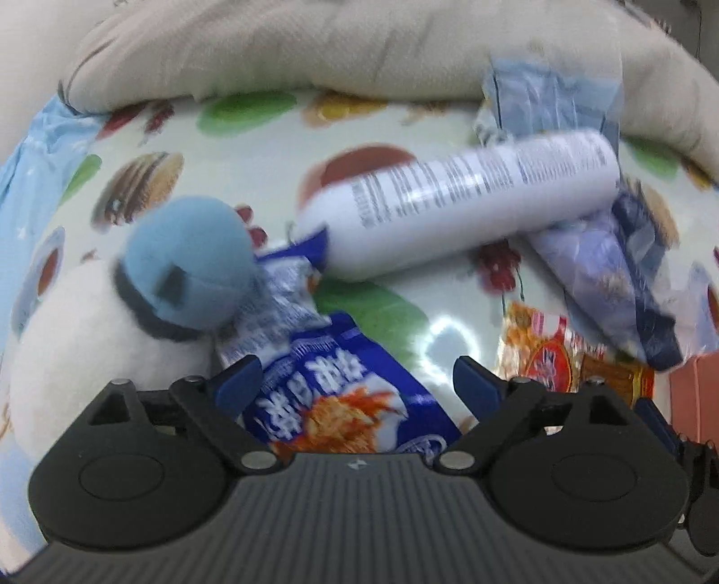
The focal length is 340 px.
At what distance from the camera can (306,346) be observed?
0.15 meters

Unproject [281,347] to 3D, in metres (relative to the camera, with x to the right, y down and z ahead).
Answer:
(-0.037, 0.031, 0.154)

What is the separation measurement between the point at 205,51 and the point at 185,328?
27.9cm

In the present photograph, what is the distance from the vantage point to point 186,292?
0.11 metres

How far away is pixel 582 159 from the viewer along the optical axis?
6.46 inches

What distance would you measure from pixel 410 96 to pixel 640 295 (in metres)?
0.26

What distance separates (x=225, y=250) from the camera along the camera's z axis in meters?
0.12

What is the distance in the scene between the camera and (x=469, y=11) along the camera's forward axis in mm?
233

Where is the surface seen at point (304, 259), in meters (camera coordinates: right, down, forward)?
(-0.028, -0.011, 0.169)

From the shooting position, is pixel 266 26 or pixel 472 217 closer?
pixel 472 217

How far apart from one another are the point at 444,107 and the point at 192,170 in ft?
0.83

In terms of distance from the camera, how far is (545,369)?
7.34 inches

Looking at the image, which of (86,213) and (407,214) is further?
(86,213)

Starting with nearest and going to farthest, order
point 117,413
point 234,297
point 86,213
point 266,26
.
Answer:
point 117,413, point 234,297, point 266,26, point 86,213

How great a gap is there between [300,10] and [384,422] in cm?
32.9

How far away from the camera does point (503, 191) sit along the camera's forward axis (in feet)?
0.55

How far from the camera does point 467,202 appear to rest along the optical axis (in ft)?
0.55

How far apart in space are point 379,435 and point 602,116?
0.945ft

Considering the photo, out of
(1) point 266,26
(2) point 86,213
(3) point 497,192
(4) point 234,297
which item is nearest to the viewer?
(4) point 234,297

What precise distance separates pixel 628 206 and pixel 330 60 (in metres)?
0.27

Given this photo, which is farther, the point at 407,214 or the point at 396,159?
the point at 396,159

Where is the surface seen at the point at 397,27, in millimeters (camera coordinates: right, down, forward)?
(34, -231, 240)

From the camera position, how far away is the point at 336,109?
303mm
